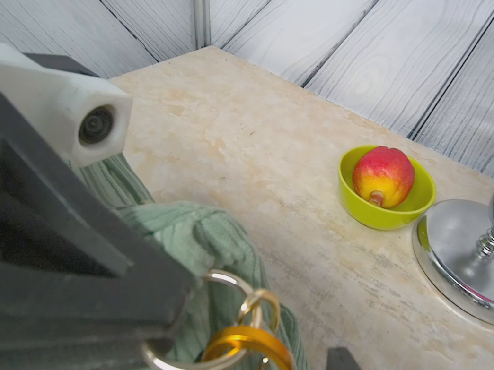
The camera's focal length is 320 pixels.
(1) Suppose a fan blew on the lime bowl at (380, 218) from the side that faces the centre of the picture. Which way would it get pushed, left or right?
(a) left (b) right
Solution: b
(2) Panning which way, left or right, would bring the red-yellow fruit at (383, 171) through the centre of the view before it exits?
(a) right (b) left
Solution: a
